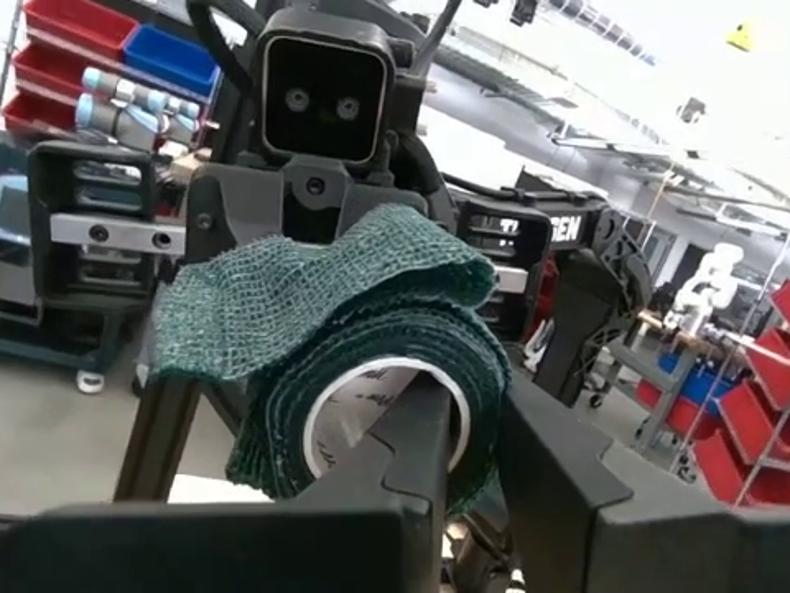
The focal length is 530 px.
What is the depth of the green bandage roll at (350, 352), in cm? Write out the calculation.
Real span ≈ 6.3 cm
Endpoints: (155, 336), (507, 366)
Span in pixels = √((507 − 155)² + (366 − 336)²) = 353 px
Depth = focal length × real span ÷ span in pixels = 530 × 6.3 ÷ 353 = 9.5 cm
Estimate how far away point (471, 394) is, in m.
0.094
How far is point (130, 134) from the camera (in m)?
1.935
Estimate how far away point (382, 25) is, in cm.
24.3
